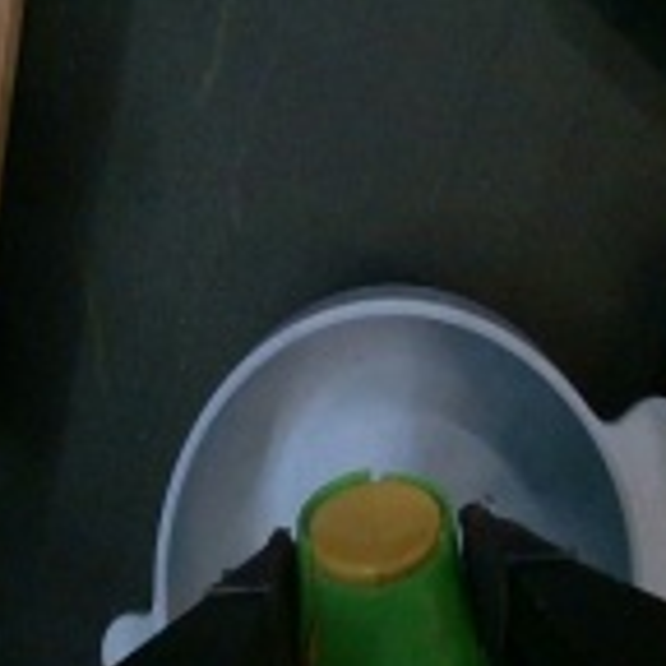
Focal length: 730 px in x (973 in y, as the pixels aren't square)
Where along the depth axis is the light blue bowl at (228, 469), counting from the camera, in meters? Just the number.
0.203
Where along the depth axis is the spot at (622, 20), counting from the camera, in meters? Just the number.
0.186
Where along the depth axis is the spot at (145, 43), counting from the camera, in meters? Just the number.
0.206
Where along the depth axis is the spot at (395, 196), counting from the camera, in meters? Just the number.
0.203
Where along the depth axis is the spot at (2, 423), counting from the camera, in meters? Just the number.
0.235
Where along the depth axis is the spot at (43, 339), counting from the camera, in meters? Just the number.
0.227
